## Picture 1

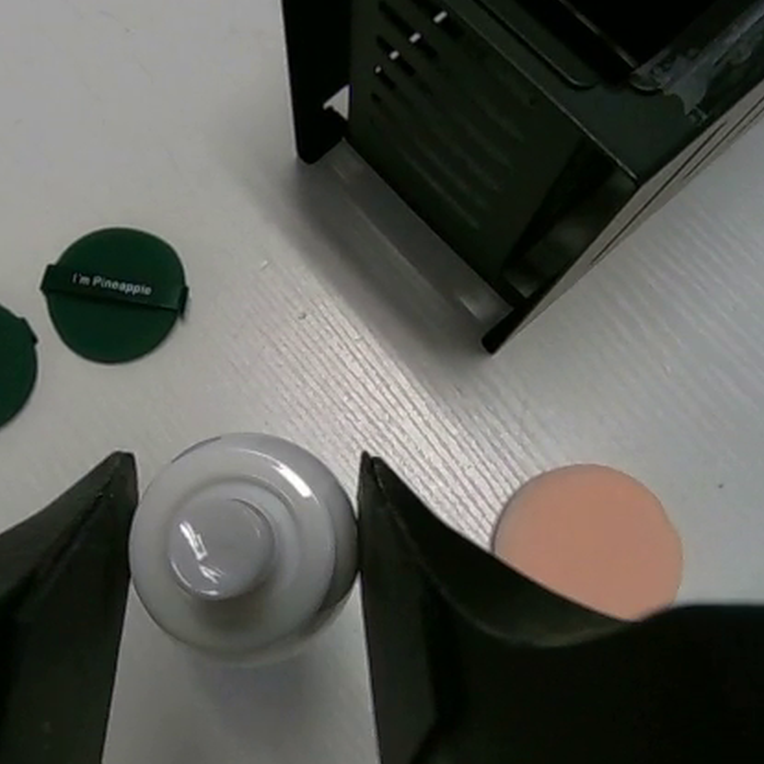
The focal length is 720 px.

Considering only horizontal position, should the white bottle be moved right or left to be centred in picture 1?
right

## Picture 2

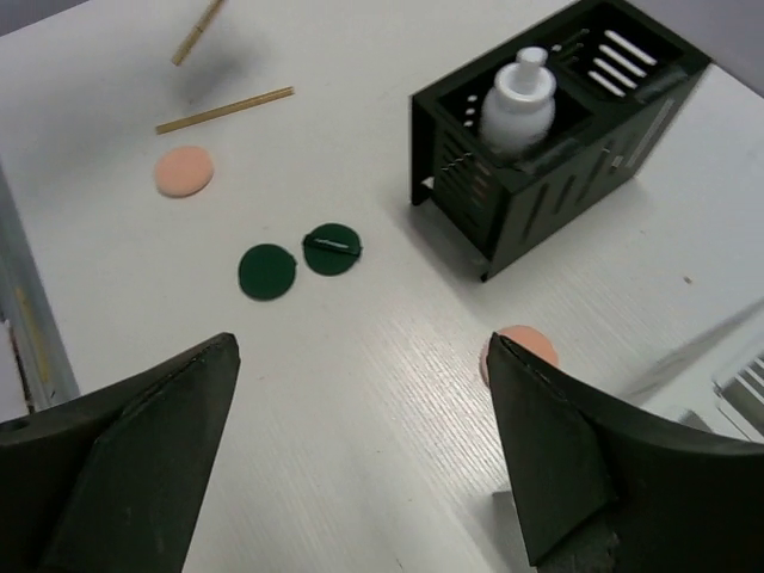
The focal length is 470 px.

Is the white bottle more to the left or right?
right

